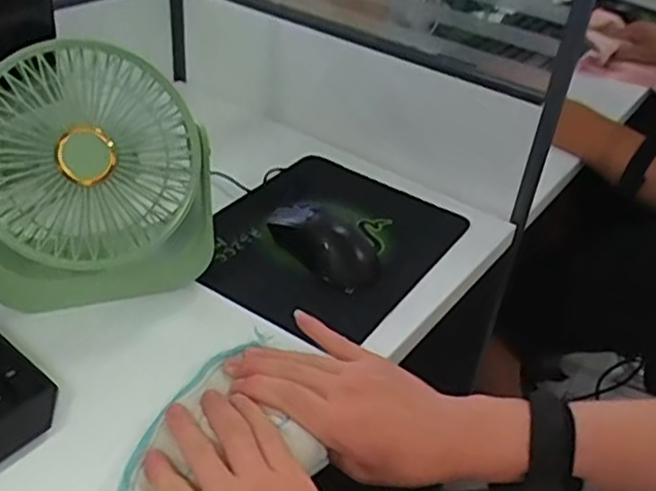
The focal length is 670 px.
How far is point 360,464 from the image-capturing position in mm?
460

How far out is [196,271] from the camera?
1.871ft

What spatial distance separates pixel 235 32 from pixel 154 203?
1.154 ft

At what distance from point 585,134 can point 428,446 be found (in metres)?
0.50

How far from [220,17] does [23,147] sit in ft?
1.25

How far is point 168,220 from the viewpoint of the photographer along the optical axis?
53.3 centimetres

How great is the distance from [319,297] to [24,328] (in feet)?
0.77

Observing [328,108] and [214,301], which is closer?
[214,301]

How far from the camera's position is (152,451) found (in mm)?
432

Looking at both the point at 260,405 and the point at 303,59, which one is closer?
the point at 260,405

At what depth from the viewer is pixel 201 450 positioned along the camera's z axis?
0.42 metres

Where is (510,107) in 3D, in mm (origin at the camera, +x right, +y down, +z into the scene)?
(175, -132, 642)

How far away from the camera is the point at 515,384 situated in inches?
47.93

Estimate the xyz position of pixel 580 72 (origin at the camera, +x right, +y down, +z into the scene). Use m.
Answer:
(0.407, -0.279, 1.082)

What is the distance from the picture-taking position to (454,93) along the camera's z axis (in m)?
0.68

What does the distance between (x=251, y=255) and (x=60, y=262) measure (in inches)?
7.20

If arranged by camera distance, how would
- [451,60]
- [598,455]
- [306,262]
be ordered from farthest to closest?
[451,60] > [306,262] > [598,455]

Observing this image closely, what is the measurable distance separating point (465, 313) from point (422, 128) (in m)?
0.47

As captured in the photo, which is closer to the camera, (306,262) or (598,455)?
(598,455)

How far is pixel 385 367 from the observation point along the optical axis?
0.49 m

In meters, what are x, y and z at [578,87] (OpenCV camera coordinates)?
(0.426, -0.270, 1.140)

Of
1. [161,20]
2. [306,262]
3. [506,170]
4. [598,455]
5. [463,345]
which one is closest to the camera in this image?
[598,455]

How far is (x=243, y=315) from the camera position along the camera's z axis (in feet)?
1.80
